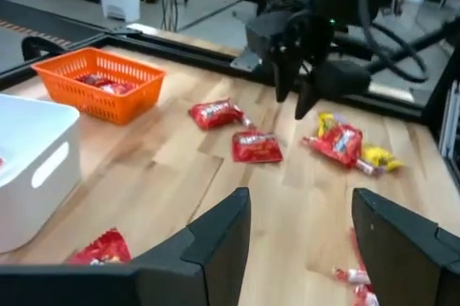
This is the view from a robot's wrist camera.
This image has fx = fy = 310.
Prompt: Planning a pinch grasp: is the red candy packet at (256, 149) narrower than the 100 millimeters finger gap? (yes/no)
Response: Yes.

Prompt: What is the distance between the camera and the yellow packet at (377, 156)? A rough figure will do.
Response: Approximately 490 millimeters.

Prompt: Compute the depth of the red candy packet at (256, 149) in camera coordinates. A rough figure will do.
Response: Approximately 460 millimeters.

